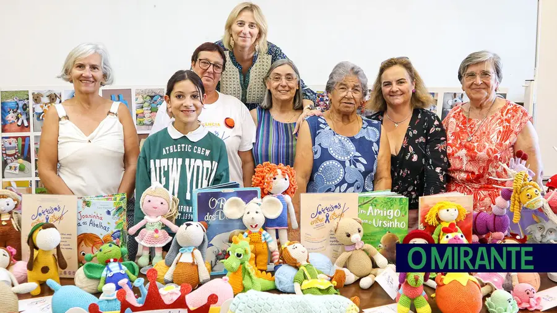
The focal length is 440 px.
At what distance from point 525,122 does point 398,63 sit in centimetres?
72

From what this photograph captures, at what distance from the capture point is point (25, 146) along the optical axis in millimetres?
3197

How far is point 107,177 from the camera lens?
219 centimetres

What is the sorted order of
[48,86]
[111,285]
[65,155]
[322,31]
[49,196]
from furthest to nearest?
1. [322,31]
2. [48,86]
3. [65,155]
4. [49,196]
5. [111,285]

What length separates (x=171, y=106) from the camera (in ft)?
6.70

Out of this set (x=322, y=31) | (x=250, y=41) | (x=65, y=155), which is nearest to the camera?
(x=65, y=155)

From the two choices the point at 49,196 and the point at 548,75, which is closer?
the point at 49,196

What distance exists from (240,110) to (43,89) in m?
1.65

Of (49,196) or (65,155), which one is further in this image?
(65,155)

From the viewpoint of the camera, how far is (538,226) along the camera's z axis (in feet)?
6.07

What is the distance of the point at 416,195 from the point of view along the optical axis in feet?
7.75

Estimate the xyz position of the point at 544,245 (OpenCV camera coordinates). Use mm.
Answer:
(773, 260, 1279)

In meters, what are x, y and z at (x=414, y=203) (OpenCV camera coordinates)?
(0.73, 0.25, 2.36)

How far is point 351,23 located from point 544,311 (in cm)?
284

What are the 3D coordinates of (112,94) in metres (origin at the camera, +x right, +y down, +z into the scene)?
(-1.24, -0.46, 3.28)

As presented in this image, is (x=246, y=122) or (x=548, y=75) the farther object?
(x=548, y=75)

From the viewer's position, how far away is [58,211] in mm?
1789

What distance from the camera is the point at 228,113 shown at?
2.40 meters

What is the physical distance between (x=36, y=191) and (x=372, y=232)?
91.5 inches

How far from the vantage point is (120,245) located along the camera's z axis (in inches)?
69.7

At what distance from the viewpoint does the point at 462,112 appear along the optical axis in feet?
7.97

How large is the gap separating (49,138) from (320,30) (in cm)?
240

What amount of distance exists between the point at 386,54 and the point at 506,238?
94.5 inches
